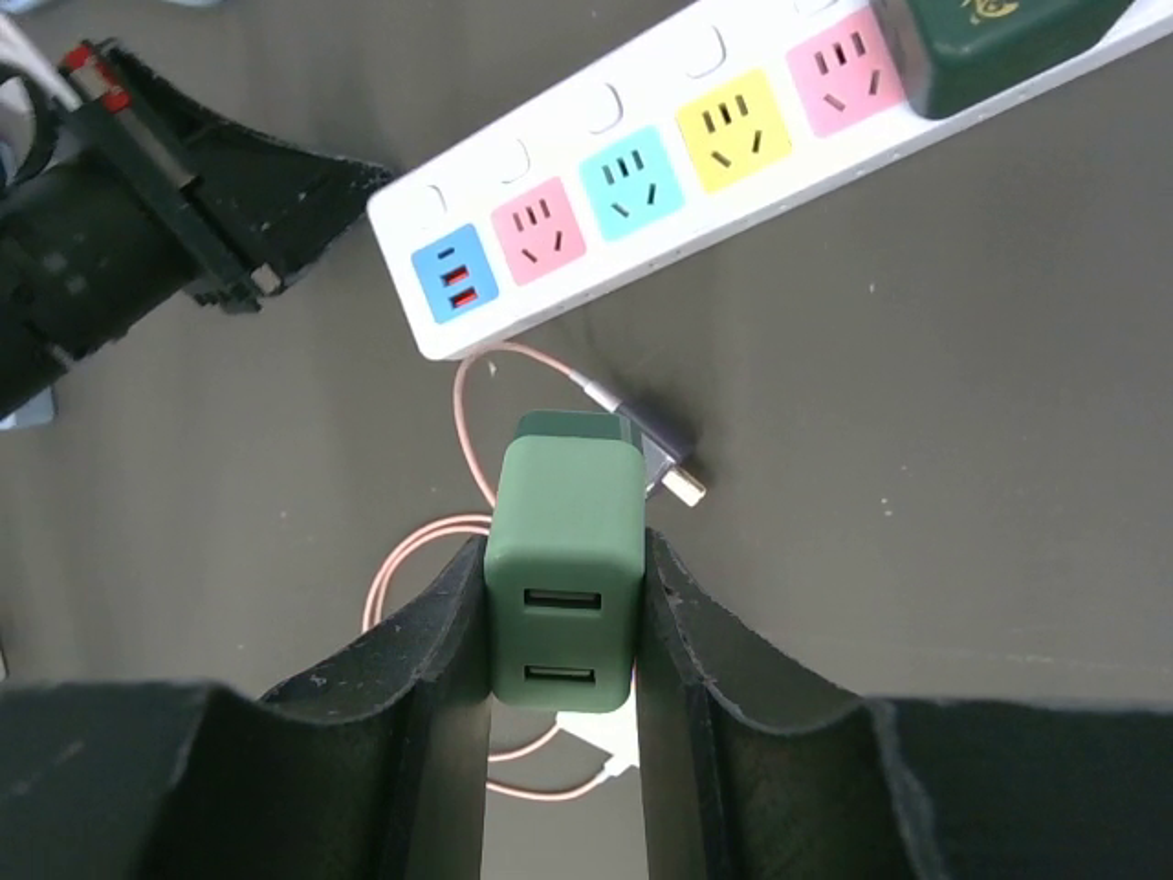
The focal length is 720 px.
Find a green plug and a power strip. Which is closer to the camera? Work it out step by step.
Green plug: pixel (569, 495), depth: about 12.5 cm
Power strip: pixel (642, 175), depth: about 27.2 cm
Depths: 12.5 < 27.2
Answer: green plug
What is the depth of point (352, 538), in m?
0.38
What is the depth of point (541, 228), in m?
0.29
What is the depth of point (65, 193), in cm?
24.8
